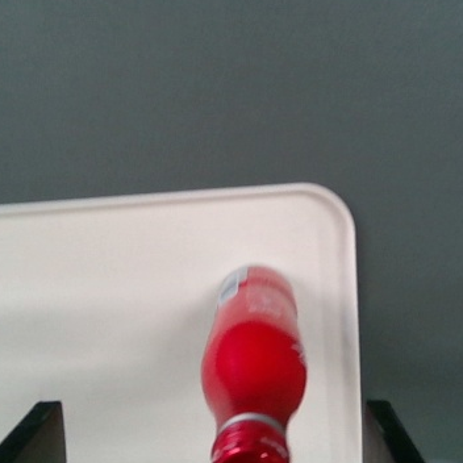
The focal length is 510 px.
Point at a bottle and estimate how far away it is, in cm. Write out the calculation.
Location: (253, 361)
Edges: (204, 390), (303, 390)
Size in the image = 303 - 204 = 99 px
True size: about 4.2 cm
Depth = focal length * true size / size in the image = 510 * 4.2 / 99 = 21.6 cm
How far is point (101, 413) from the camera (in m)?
0.360
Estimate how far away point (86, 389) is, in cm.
35.7
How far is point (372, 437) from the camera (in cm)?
12.1
